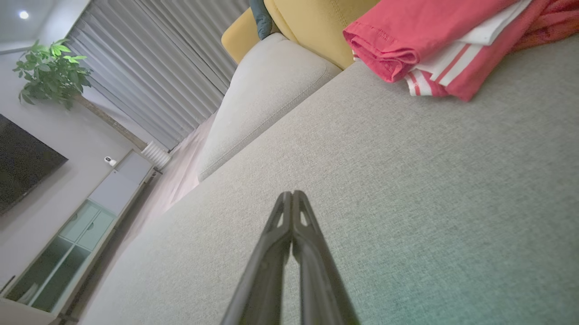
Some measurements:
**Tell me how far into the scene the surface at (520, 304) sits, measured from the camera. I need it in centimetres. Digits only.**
9.9

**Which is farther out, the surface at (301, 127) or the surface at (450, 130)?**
surface at (301, 127)

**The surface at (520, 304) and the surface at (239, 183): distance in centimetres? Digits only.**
30.3

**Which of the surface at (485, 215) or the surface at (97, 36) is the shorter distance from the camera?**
surface at (485, 215)

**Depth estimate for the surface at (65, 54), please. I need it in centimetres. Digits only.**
266.5

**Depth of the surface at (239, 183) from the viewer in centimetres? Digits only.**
33.4

